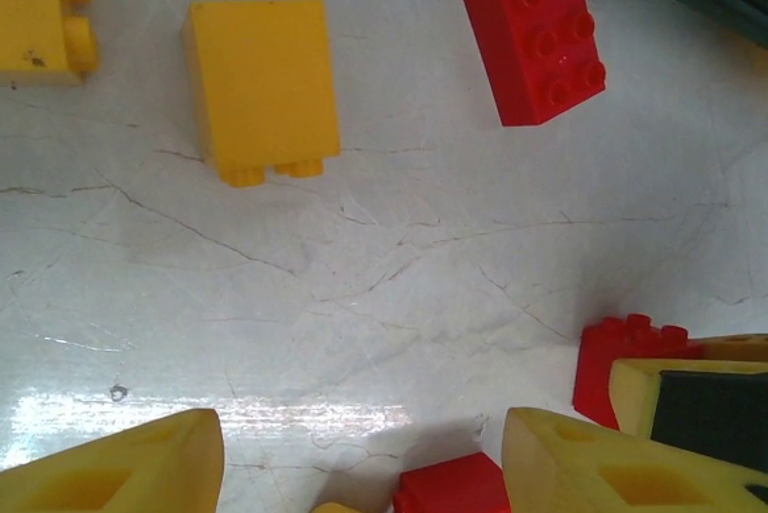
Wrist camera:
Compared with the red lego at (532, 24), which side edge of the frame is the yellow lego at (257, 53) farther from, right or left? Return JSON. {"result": "right"}
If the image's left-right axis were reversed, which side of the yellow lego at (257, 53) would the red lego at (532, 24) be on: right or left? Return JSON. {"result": "left"}
